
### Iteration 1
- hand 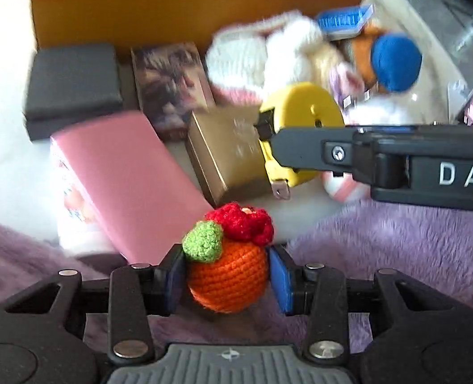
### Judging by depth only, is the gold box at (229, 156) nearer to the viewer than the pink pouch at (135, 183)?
No.

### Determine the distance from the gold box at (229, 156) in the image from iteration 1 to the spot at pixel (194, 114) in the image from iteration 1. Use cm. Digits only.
4.1


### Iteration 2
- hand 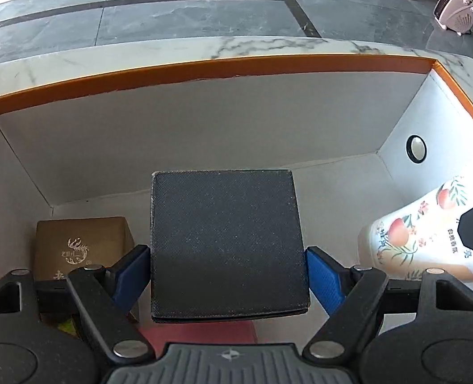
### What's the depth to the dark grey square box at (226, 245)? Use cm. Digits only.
14.5

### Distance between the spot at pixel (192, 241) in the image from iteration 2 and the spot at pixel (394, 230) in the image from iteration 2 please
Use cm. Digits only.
11.5

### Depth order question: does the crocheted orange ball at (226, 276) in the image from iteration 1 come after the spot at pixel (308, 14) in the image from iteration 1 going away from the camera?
No.

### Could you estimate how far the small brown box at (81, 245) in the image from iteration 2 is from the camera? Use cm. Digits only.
17.9

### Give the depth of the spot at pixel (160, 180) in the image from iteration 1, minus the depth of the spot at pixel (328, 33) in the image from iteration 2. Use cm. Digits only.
-93.7

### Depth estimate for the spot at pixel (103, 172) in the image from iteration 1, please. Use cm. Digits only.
18.5

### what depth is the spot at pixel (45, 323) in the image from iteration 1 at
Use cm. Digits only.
6.3

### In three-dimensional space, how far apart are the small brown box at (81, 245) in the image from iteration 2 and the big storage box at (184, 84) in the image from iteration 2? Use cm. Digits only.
10.9

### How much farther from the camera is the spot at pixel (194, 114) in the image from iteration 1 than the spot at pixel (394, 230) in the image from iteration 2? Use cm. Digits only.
5.5

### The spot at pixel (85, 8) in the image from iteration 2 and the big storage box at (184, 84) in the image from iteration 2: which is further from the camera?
spot at pixel (85, 8) in the image from iteration 2

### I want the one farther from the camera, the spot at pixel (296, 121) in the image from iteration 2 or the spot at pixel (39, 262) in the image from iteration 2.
spot at pixel (296, 121) in the image from iteration 2

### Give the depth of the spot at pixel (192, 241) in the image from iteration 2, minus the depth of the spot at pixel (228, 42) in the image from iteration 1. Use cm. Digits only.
-12.8

